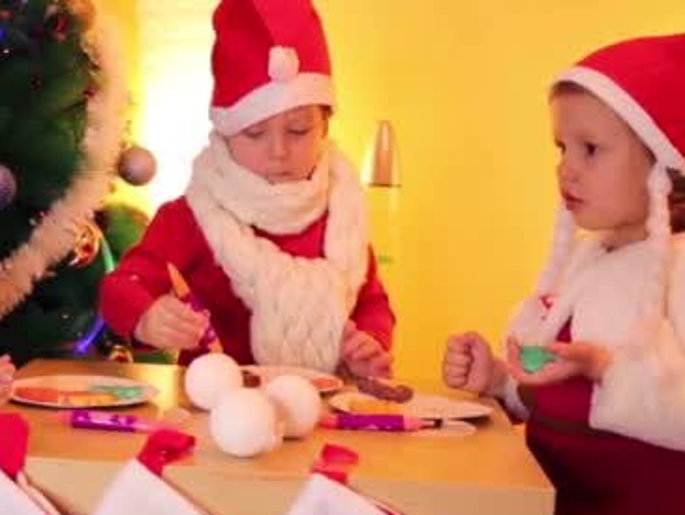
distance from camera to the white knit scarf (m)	2.44
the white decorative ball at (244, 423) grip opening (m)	0.07
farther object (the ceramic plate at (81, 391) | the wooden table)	ceramic plate
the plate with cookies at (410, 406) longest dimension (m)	0.18
